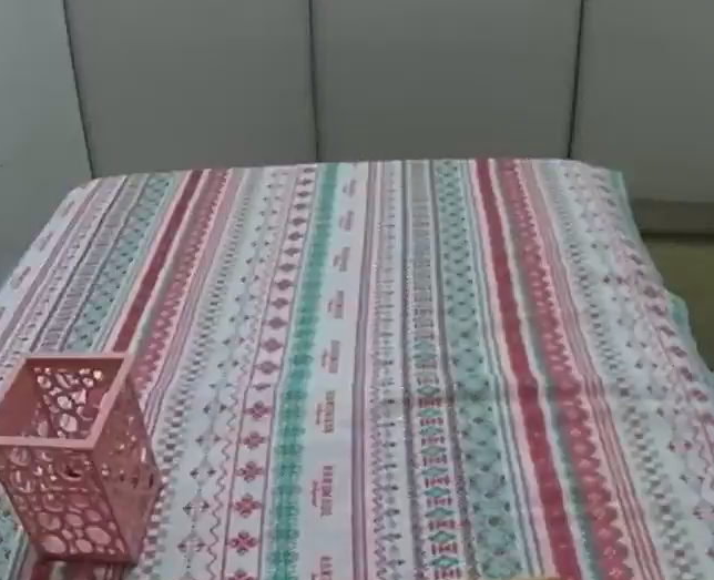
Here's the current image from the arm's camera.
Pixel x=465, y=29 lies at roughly 116 cm from the camera.
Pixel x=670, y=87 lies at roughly 118 cm from the camera.
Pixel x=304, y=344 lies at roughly 59 cm from the camera.
